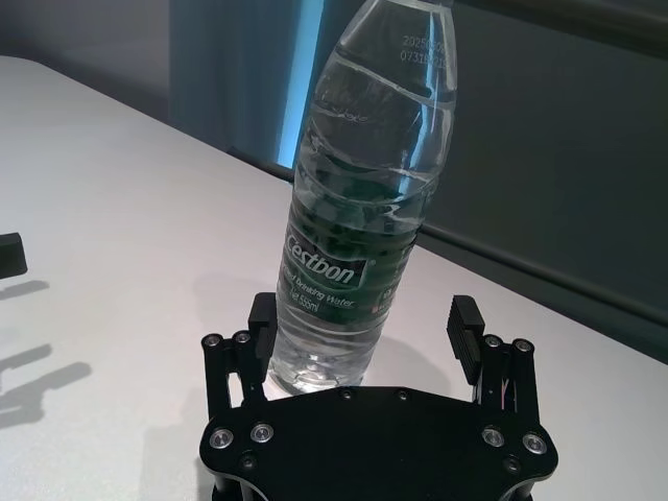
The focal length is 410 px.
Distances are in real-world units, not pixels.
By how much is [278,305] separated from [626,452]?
233 millimetres

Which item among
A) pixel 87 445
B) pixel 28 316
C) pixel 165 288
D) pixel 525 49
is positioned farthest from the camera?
pixel 525 49

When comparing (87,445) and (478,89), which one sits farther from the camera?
(478,89)

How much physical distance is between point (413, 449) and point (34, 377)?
20.7 centimetres

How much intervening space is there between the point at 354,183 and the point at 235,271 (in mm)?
182

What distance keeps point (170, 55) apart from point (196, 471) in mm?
511

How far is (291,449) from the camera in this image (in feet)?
0.32

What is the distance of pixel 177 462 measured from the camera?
0.19 meters

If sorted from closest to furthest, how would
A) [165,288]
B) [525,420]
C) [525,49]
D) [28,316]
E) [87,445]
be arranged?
[525,420], [87,445], [28,316], [165,288], [525,49]

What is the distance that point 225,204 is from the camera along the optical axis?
0.39m

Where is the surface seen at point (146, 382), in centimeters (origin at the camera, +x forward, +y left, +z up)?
(22.1, 10.3, -6.9)

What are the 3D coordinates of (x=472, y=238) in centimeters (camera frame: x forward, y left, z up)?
(71.2, -23.5, 2.9)

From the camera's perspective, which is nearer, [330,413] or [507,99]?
[330,413]

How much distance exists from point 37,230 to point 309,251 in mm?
244

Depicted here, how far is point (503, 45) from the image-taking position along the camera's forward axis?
0.57m

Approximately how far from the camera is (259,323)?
0.495 feet

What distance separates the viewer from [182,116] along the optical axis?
58.5 cm

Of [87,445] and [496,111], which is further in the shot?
[496,111]

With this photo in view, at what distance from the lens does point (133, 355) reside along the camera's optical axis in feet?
0.76

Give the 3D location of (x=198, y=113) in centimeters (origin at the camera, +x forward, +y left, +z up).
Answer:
(61.6, 20.7, 21.3)

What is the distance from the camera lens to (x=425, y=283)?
352 mm

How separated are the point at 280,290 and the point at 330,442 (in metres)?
0.11

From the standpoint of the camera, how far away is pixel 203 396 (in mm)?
222
